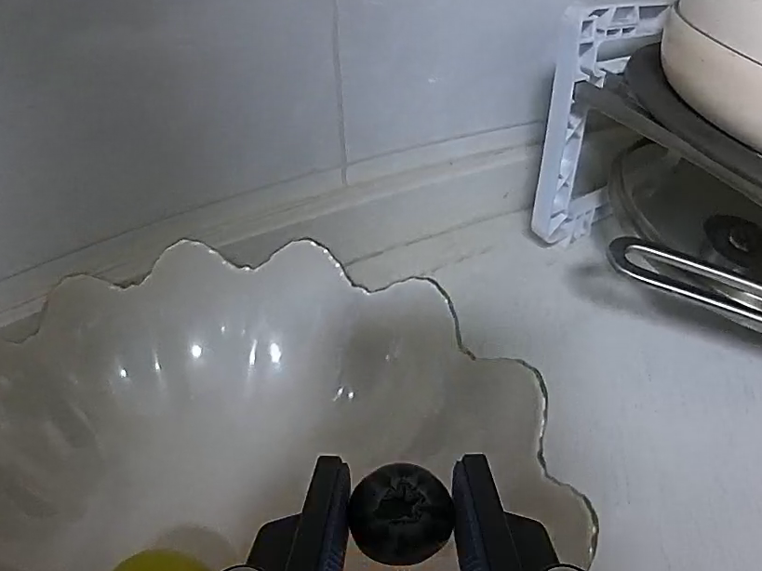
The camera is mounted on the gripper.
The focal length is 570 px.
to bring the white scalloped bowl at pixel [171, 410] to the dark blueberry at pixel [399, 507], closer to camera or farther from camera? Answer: closer
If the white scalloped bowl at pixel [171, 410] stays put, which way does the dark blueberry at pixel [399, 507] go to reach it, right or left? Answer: left
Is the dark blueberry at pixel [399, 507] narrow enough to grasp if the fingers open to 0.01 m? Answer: No.
